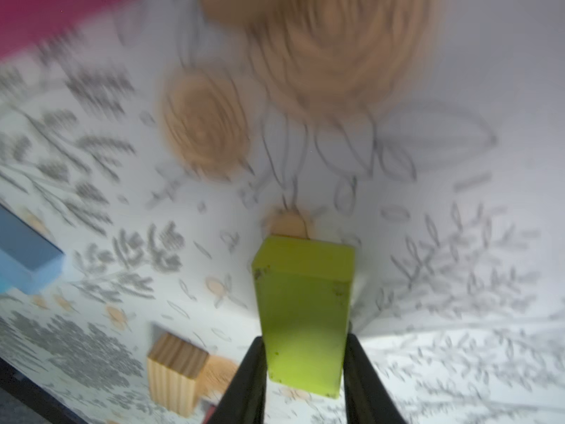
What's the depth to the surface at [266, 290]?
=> 7.5 cm
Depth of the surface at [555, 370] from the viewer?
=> 7.3 cm
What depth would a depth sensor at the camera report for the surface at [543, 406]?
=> 8.2 cm
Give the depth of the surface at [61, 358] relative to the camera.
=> 24.1 cm
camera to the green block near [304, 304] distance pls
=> 7.3 cm
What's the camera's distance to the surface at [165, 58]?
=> 7.0 cm
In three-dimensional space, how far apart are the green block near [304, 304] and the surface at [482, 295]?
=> 5.6 cm
